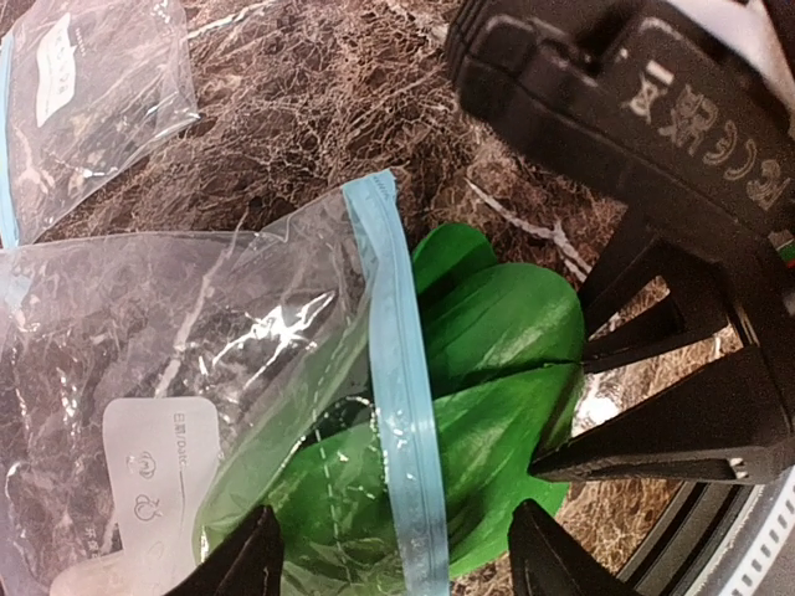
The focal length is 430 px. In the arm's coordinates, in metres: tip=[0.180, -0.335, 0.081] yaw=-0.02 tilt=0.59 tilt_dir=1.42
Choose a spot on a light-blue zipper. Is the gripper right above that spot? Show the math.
Light-blue zipper: at (399, 369)
Going straight down, the gripper lands at: (396, 525)
Gap right in the picture ≈ 0.000 m
Gap up in the picture ≈ 0.038 m
Picture right, in the arm's axes = (cos(yaw), sin(yaw)) = (cos(-0.02), sin(-0.02)) = (1.000, -0.020)
Picture up, in the arm's axes = (-sin(yaw), cos(yaw)) = (0.020, 1.000)
Move = gap right × picture right + gap up × picture up = 0.000 × (1.000, -0.020) + 0.038 × (0.020, 1.000) = (0.001, 0.038) m
New position = tip + move = (0.180, -0.335) + (0.001, 0.038) = (0.181, -0.297) m
Distance to move = √(0.001² + 0.038²) = 0.038 m
Lined up (within 0.02 m)? 0.038 ≥ 0.02, so no
